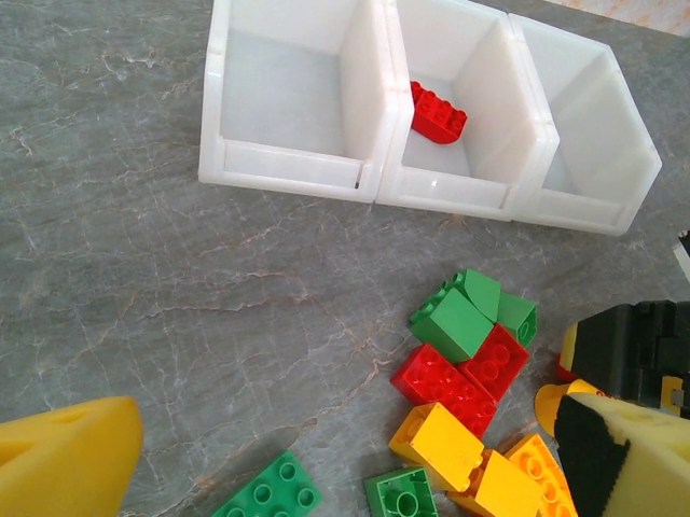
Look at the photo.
Which would a tape measure from the camera show a bigger reading for, the green brick at (281, 492) or the red plastic brick at (442, 123)?
the red plastic brick
Which way, right or left in the image, would the red plastic brick at (442, 123) be shoved if the green brick at (281, 492) were pushed straight into it?
right
Consider two claims. First: the green brick at (281, 492) is farther from the lens than the red plastic brick at (442, 123). Second: the red plastic brick at (442, 123) is farther from the lens than the green brick at (281, 492). Which one is wrong, the second claim or the first claim?
the first claim
Suppose the red plastic brick at (442, 123) was accidentally set down in the green brick at (281, 492)'s spot. To return it, should it go left or right in this view?
right
After giving the photo a quarter turn to the right, is the gripper below or above the glossy red brick at (427, 379)?
above
